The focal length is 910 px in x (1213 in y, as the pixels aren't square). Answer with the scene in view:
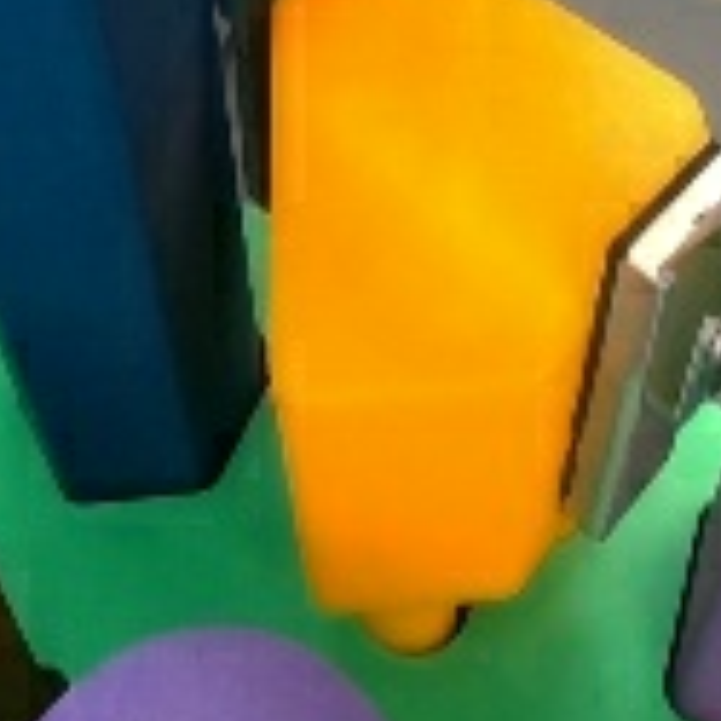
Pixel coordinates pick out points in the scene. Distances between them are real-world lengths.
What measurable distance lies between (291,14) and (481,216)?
4.4 centimetres

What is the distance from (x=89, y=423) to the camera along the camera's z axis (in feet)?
0.531

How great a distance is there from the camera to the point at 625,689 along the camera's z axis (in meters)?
0.154

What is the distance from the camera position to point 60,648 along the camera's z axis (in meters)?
0.159

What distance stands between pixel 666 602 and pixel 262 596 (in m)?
0.074

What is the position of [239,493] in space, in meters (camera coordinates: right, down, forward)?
(-0.024, 0.020, 0.176)

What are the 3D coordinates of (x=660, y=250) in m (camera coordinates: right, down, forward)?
(0.035, -0.009, 0.105)

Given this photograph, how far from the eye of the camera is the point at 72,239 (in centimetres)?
13.6

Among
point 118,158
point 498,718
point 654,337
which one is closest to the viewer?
point 654,337

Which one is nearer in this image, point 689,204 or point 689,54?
point 689,204

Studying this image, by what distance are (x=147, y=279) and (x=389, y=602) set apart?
53mm

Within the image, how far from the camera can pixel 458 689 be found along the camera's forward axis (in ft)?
0.504

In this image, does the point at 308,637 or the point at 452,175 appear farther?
the point at 308,637

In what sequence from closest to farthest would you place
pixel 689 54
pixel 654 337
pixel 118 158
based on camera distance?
pixel 654 337
pixel 118 158
pixel 689 54

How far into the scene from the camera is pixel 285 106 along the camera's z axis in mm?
135

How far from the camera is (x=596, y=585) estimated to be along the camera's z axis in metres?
0.165

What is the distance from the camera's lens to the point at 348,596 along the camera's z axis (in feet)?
0.445

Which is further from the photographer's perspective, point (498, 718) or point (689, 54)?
point (689, 54)

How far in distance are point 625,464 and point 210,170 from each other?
0.251 ft

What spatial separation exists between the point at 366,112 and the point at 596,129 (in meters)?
0.033

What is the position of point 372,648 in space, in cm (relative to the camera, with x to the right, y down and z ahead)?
(0.2, 3.8, 15.8)

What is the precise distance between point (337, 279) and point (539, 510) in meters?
0.038

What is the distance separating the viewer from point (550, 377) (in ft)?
0.362
